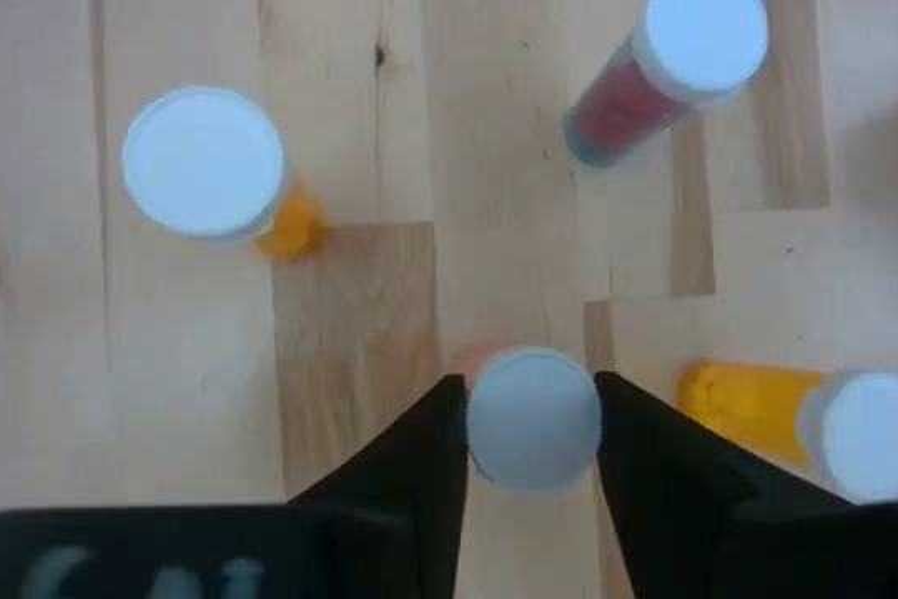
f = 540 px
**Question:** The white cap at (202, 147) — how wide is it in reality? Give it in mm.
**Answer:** about 25 millimeters

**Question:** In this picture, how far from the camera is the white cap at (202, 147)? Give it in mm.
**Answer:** about 88 millimeters

